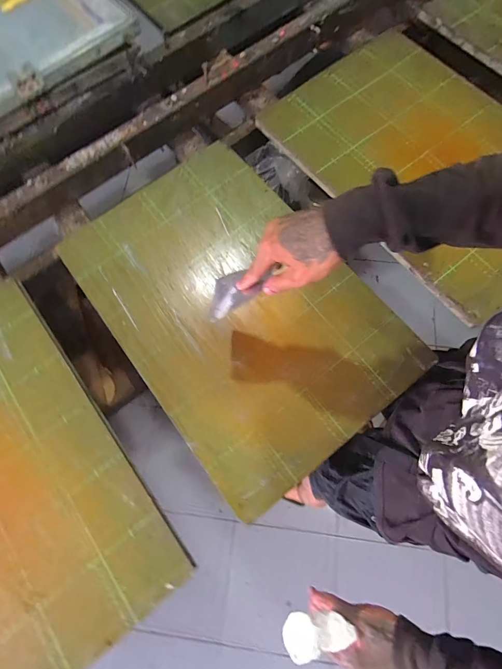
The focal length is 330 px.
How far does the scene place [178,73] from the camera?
29.74 inches

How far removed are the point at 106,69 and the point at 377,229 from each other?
0.665 metres

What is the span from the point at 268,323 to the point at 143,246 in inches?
10.92

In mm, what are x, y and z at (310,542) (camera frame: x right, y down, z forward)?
(226, 784, 1230)

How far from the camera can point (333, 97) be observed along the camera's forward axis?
0.680 metres

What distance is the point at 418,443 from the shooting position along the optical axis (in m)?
0.482

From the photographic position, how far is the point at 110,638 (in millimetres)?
435

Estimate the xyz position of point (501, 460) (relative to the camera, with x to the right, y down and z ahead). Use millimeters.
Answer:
(213, 107, 278)

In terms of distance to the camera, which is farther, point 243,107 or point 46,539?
point 243,107

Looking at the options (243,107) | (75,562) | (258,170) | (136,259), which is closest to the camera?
(75,562)

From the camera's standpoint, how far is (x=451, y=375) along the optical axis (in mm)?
502

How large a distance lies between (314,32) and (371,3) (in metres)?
0.186

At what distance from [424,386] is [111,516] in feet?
1.731

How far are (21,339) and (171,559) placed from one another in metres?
0.427

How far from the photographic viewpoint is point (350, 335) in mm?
544

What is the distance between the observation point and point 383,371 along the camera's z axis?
52.6 cm

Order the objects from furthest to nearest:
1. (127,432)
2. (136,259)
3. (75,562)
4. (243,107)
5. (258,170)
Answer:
(127,432), (258,170), (243,107), (136,259), (75,562)

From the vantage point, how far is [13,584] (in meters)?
0.458

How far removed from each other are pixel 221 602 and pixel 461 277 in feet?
4.336

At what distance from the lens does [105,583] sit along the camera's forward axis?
456 millimetres

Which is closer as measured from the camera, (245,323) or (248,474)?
(248,474)

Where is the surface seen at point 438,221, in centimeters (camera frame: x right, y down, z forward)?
(18.0, -10.9, 31.4)
